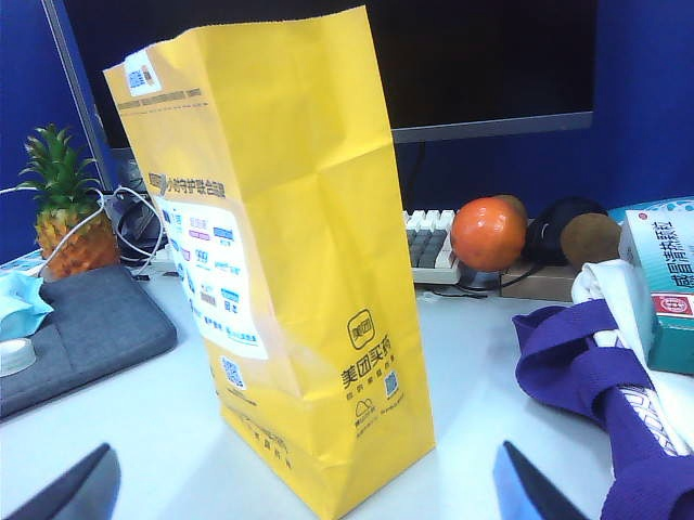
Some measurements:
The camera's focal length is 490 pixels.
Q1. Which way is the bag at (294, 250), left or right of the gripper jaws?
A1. left

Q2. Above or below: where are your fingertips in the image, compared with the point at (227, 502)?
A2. above

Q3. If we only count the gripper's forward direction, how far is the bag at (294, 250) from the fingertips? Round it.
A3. around 14cm

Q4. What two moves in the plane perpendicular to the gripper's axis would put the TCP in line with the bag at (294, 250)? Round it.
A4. 2cm to the left / 4cm down

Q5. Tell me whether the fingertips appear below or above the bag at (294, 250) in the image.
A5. below

